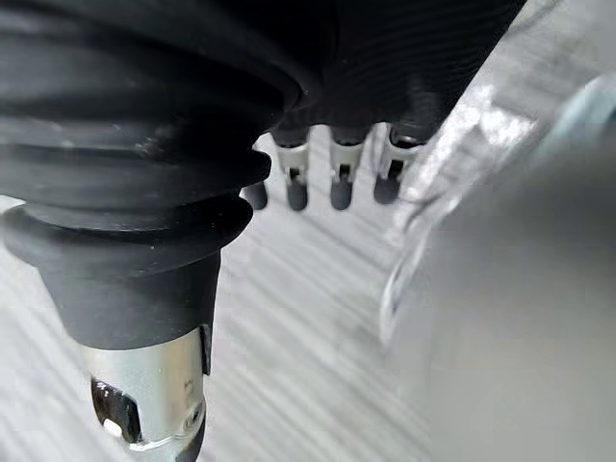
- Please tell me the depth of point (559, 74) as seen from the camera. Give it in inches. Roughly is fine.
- The depth is 18 inches.
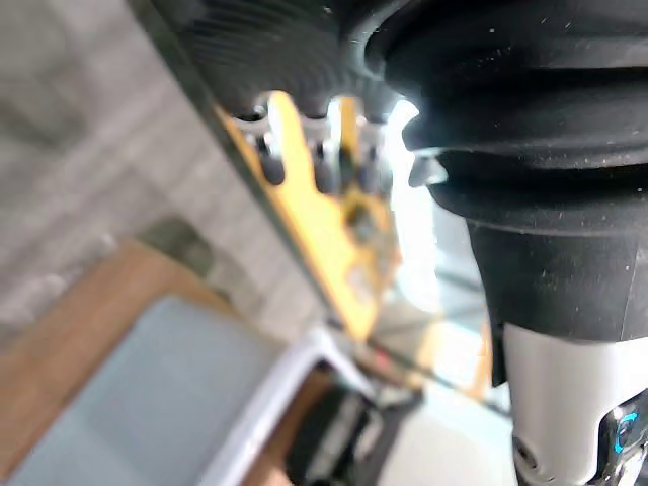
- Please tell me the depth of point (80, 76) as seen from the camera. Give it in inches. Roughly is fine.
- The depth is 18 inches.
